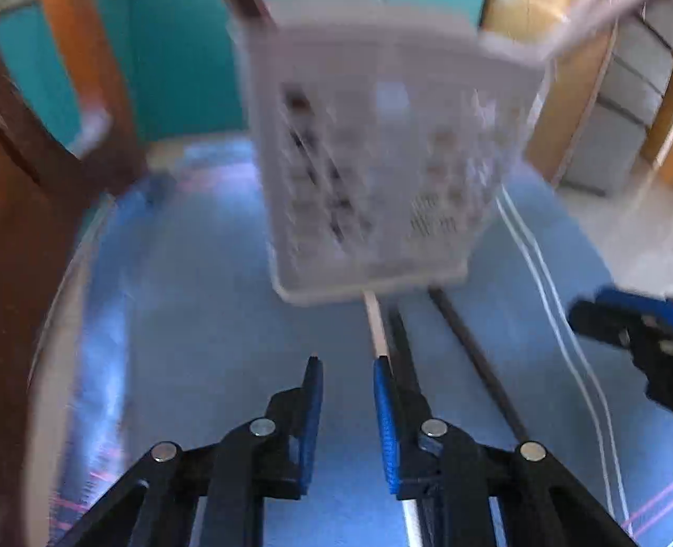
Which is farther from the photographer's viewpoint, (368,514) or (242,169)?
(242,169)

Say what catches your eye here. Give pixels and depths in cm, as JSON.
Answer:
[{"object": "cloth", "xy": [192, 358], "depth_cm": 16.3}, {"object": "basket", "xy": [381, 169], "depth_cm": 14.0}]

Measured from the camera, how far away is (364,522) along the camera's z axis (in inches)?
4.59

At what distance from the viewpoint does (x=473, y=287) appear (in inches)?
8.35

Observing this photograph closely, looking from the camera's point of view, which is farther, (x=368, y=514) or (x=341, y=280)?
(x=341, y=280)

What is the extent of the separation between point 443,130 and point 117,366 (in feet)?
0.678

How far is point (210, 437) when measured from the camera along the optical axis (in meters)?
0.137

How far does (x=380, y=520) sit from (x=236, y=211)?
226mm

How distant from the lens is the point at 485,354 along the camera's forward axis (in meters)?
0.178

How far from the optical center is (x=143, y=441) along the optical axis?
4.92 inches

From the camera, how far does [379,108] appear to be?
0.115m

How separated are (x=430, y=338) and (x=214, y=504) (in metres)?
0.161

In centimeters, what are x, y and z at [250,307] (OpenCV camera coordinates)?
(-5.3, 2.0, 19.3)

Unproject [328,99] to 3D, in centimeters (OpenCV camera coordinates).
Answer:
(-0.4, -6.5, 10.9)

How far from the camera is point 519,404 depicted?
6.12 inches

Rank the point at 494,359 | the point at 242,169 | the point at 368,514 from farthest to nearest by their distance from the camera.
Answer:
1. the point at 242,169
2. the point at 494,359
3. the point at 368,514

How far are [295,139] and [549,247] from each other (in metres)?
0.229

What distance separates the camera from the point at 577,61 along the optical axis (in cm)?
50.9
